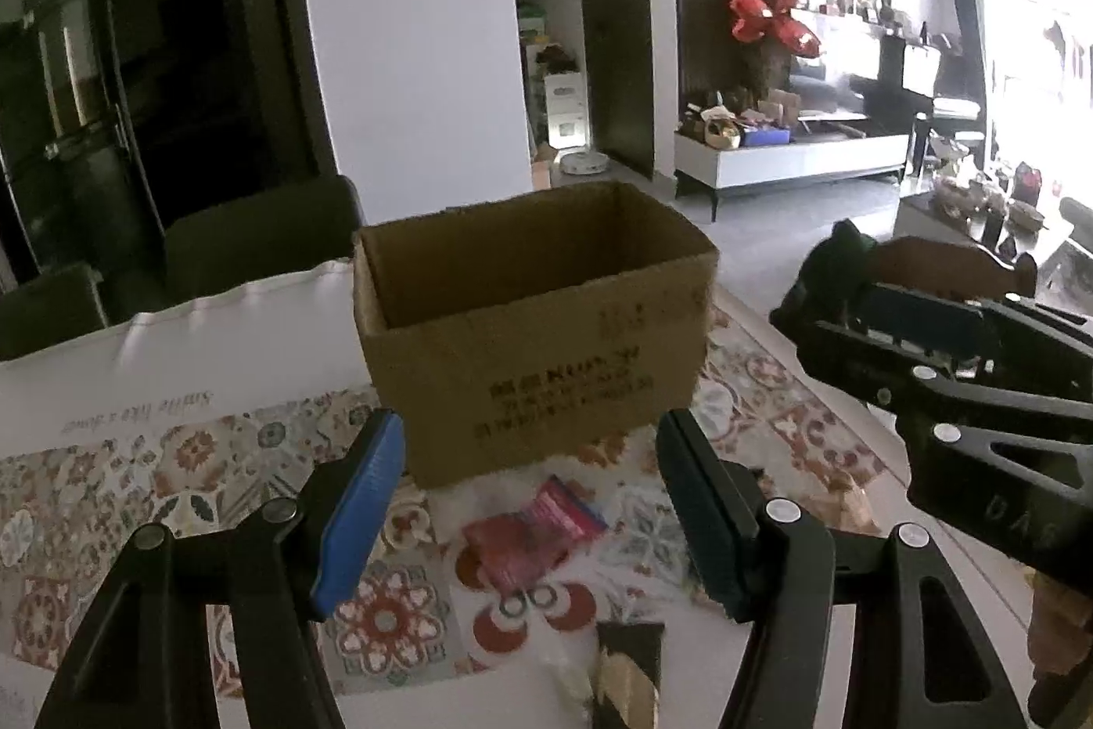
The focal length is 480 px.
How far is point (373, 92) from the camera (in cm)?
122.7
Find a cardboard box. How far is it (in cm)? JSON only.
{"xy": [537, 324], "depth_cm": 27.4}
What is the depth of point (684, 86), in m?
2.321
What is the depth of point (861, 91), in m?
2.637
